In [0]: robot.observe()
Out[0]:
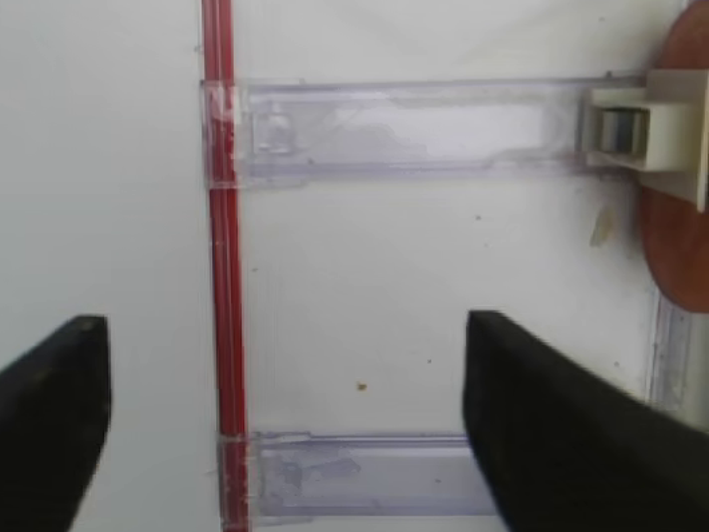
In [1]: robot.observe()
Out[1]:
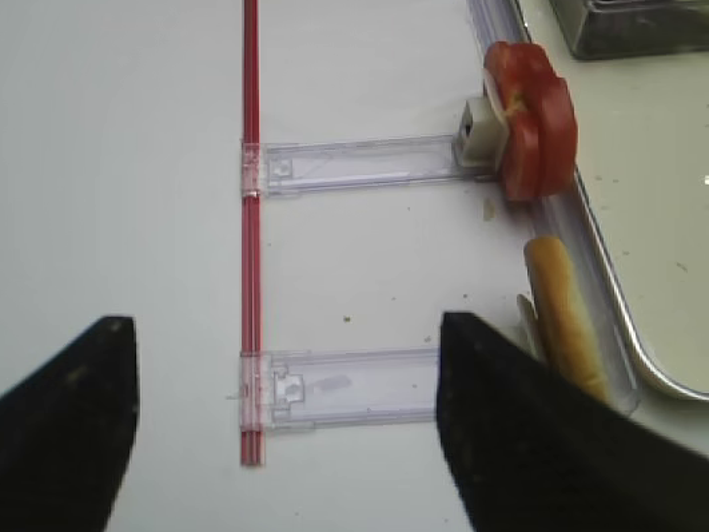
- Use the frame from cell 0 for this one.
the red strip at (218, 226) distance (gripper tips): 12.9 cm
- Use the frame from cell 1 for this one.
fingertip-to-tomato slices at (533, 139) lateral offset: right: 12.8 cm
